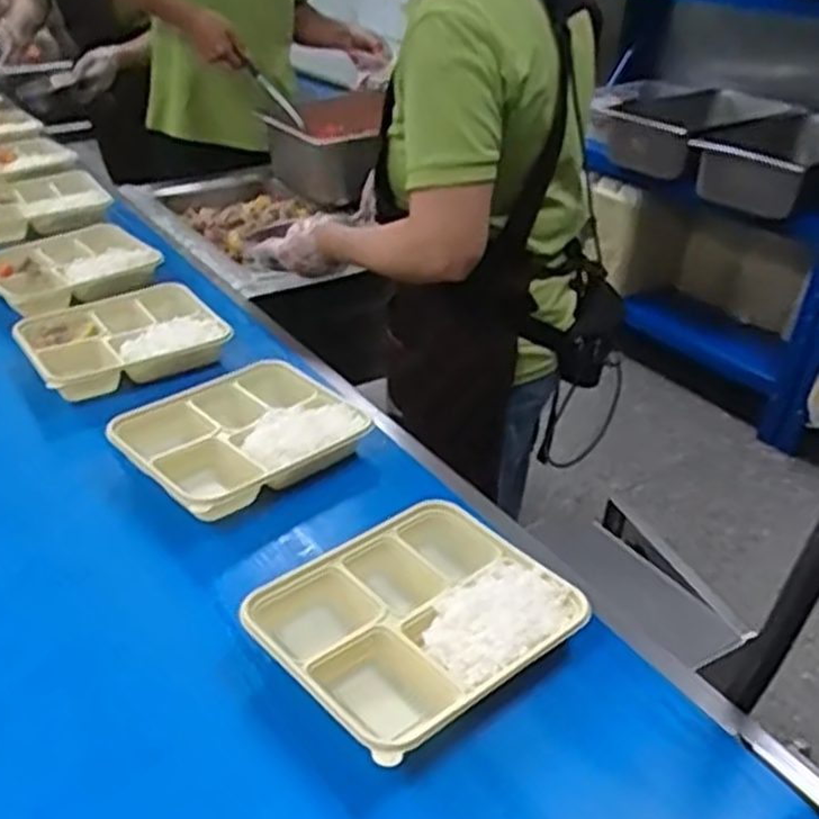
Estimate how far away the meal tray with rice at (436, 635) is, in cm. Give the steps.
Edges: (309, 695), (512, 545)
Physical size ~ 22.1 cm
Apparent size = sqrt((512 - 309)**2 + (695 - 545)**2) = 252 px
Focal length ~ 870 px
Distance from the camera = focal length * physical size / apparent size = 870 * 22.1 / 252 = 76.3 cm
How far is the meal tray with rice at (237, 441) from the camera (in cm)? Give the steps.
Edges: (105, 433), (371, 421)
Physical size ~ 31.0 cm
Apparent size = sqrt((371 - 105)**2 + (433 - 421)**2) = 266 px
Distance from the camera = focal length * physical size / apparent size = 870 * 31.0 / 266 = 101.4 cm
